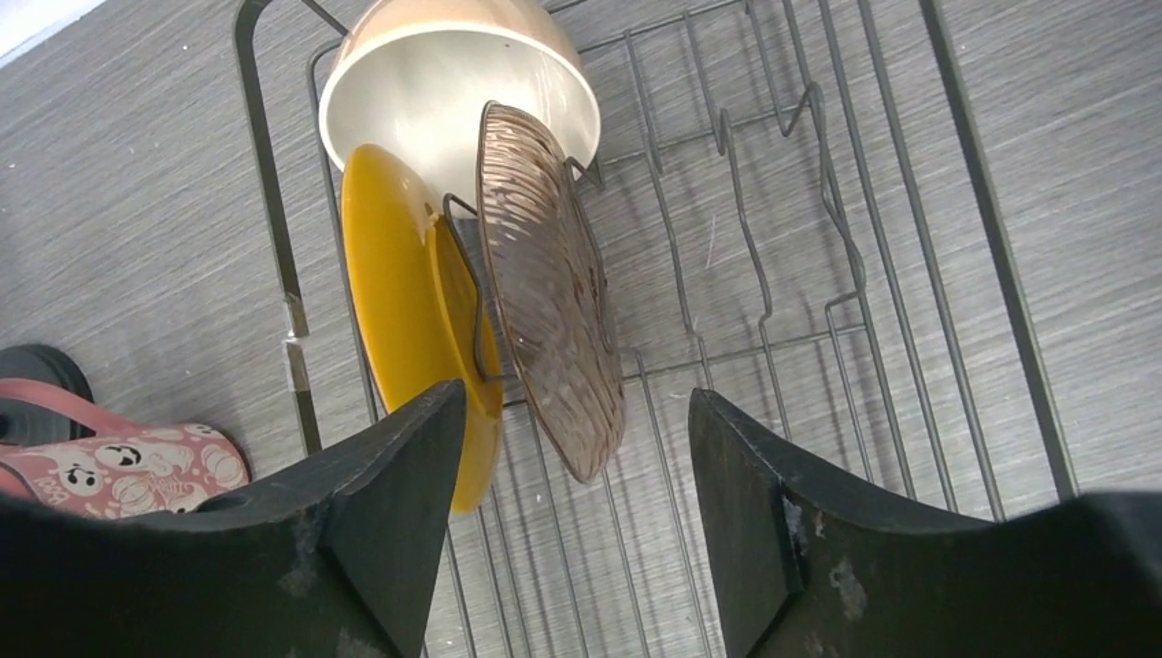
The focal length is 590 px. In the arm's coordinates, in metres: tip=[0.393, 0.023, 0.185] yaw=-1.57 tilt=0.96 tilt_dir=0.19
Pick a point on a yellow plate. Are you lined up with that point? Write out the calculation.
Yellow plate: at (413, 291)
Spot straight below the gripper: (663, 380)
Offset right in the picture ≈ -0.060 m
Offset up in the picture ≈ 0.031 m
Picture right, in the arm's axes = (cos(yaw), sin(yaw)) = (cos(-1.57), sin(-1.57)) = (0.001, -1.000)
Picture up, in the arm's axes = (-sin(yaw), cos(yaw)) = (1.000, 0.001)
Move = offset right · picture right + offset up · picture up = -0.060 · (0.001, -1.000) + 0.031 · (1.000, 0.001) = (0.031, 0.060) m
Goal = tip + move = (0.393, 0.023) + (0.031, 0.060) = (0.424, 0.083) m
Distance to move = √(0.031² + 0.060²) = 0.068 m
Lined up (within 0.02 m)? 0.068 ≥ 0.02, so no
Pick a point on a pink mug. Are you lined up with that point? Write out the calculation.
Pink mug: at (143, 469)
Spot straight below the gripper: (663, 380)
Offset right in the picture ≈ -0.264 m
Offset up in the picture ≈ -0.048 m
Picture right, in the arm's axes = (cos(yaw), sin(yaw)) = (cos(-1.57), sin(-1.57)) = (0.001, -1.000)
Picture up, in the arm's axes = (-sin(yaw), cos(yaw)) = (1.000, 0.001)
Move = offset right · picture right + offset up · picture up = -0.264 · (0.001, -1.000) + (-0.048) · (1.000, 0.001) = (-0.048, 0.264) m
Goal = tip + move = (0.393, 0.023) + (-0.048, 0.264) = (0.345, 0.287) m
Distance to move = √((-0.048)² + 0.264²) = 0.268 m
Lined up (within 0.02 m)? 0.268 ≥ 0.02, so no
